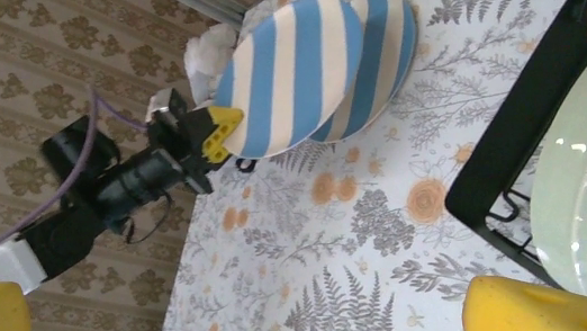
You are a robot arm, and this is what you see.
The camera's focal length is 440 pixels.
Straight-line range from the fingertips to the blue-striped plate at (288, 75): 44 cm.
Measured from the fingertips, the white plate at (563, 214) is 14 cm away.
